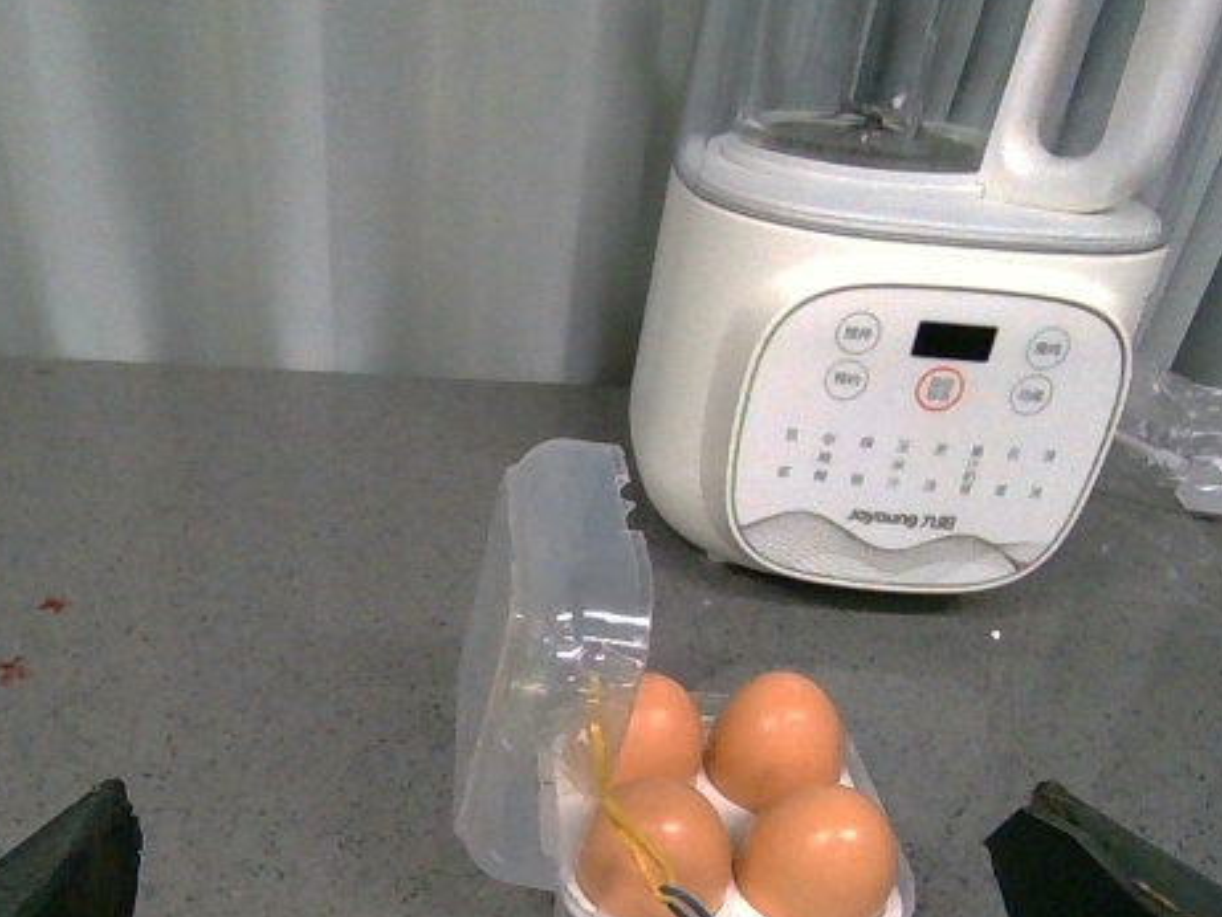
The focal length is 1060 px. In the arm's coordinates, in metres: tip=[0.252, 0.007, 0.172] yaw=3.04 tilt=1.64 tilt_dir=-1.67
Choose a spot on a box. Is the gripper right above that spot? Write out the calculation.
Box: at (560, 621)
Where the gripper would land: below the image
Gap right in the image ≈ 0.011 m
Gap up in the image ≈ 0.116 m
Image right, in the arm's axes = (cos(yaw), sin(yaw)) = (cos(3.04), sin(3.04)) = (-0.995, 0.101)
Image up, in the arm's axes = (-sin(yaw), cos(yaw)) = (-0.101, -0.995)
Move = gap right × image right + gap up × image up = 0.011 × (-0.995, 0.101) + 0.116 × (-0.101, -0.995) = (-0.023, -0.114) m
New position = tip + move = (0.252, 0.007) + (-0.023, -0.114) = (0.229, -0.107) m
Distance to move = √((-0.023)² + (-0.114)²) = 0.116 m
Lined up (within 0.02 m)? 0.116 ≥ 0.02, so no
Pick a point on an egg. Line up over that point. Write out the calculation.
Egg: at (820, 854)
Where the gripper would land: below the image
Gap right in the image ≈ 0.084 m
Gap up in the image ≈ 0.132 m
Image right, in the arm's axes = (cos(yaw), sin(yaw)) = (cos(3.04), sin(3.04)) = (-0.995, 0.101)
Image up, in the arm's axes = (-sin(yaw), cos(yaw)) = (-0.101, -0.995)
Move = gap right × image right + gap up × image up = 0.084 × (-0.995, 0.101) + 0.132 × (-0.101, -0.995) = (-0.097, -0.123) m
New position = tip + move = (0.252, 0.007) + (-0.097, -0.123) = (0.155, -0.116) m
Distance to move = √((-0.097)² + (-0.123)²) = 0.157 m
Lined up before moving (within 0.02 m)? 0.157 ≥ 0.02, so no
